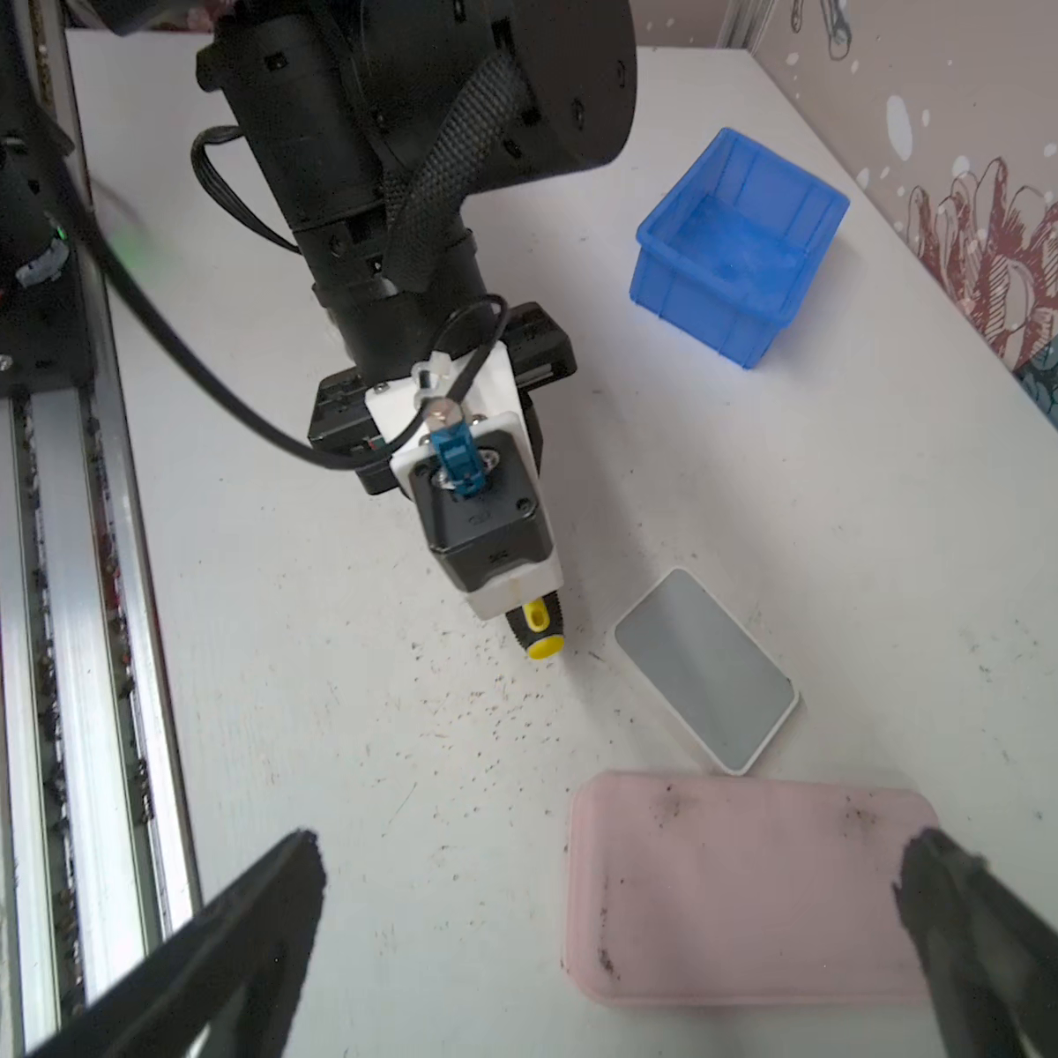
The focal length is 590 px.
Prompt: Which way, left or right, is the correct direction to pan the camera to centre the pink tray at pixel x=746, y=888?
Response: Right

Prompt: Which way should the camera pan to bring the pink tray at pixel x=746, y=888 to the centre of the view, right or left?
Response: Right

